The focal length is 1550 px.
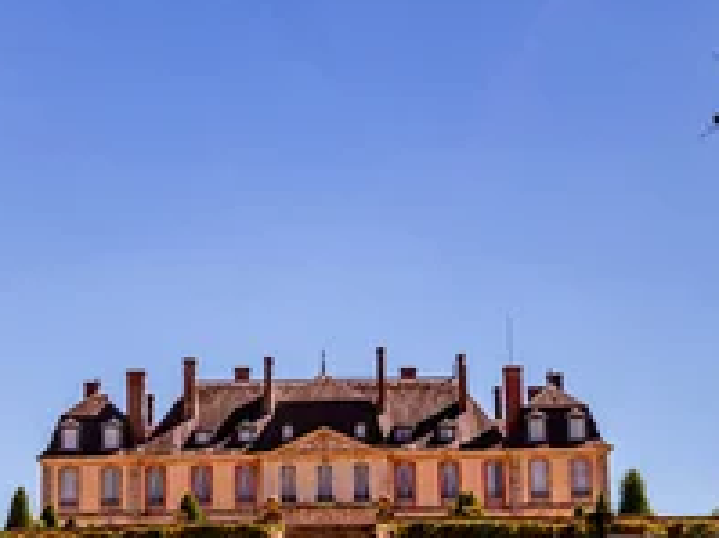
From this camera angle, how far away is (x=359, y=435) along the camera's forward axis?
72.1m

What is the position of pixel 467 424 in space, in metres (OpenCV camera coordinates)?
(5.03, 7.25, 72.14)

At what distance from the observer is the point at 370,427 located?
72.5m

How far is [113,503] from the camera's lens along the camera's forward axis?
7114 cm

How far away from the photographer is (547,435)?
70.9m

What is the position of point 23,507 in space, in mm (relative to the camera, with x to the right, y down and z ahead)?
(-13473, 9559, 61503)

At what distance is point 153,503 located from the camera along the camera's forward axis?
70874mm

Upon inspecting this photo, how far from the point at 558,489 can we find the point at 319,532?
20599 millimetres

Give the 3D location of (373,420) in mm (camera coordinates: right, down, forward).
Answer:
(660, 7141, 72599)

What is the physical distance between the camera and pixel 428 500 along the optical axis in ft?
234

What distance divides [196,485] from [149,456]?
2.65 metres

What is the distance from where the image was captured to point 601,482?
231ft

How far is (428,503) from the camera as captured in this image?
71188mm

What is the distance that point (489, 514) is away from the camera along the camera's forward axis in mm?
66499
